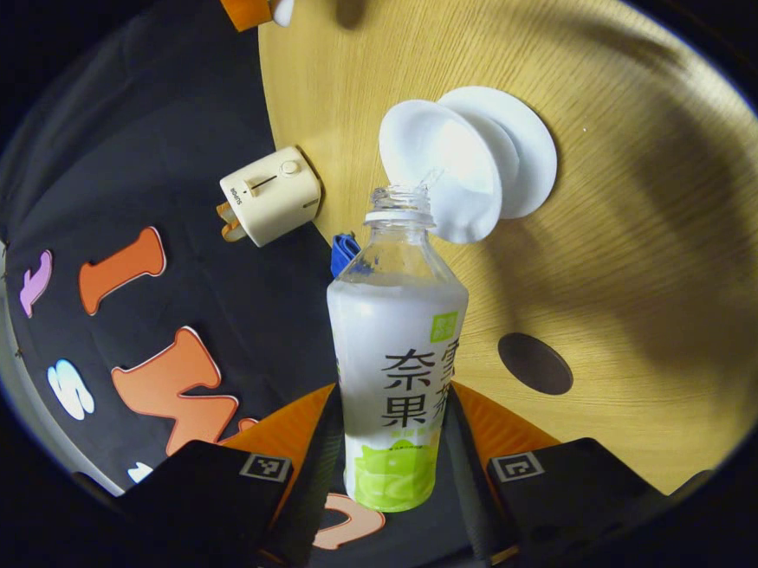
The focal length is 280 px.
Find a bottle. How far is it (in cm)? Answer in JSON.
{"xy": [394, 293], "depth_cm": 9.9}
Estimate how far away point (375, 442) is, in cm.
10.9
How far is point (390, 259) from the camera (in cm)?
11.2
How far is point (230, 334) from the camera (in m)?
0.50
